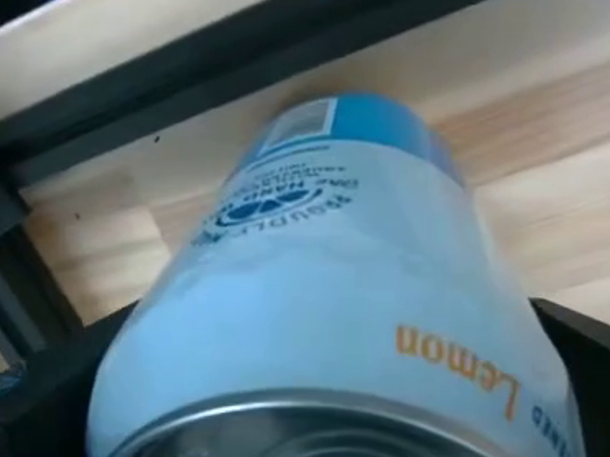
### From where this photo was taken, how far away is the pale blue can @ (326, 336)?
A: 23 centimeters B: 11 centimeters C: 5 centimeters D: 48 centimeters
C: 5 centimeters

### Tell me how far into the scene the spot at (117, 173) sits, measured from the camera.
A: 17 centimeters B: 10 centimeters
A: 17 centimeters

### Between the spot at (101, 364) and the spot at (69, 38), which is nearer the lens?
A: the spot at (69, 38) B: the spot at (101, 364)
B: the spot at (101, 364)

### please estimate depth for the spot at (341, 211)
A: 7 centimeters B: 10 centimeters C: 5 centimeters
A: 7 centimeters

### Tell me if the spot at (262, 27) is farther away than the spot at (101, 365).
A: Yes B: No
A: Yes

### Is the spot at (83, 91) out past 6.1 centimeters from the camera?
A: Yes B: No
A: Yes

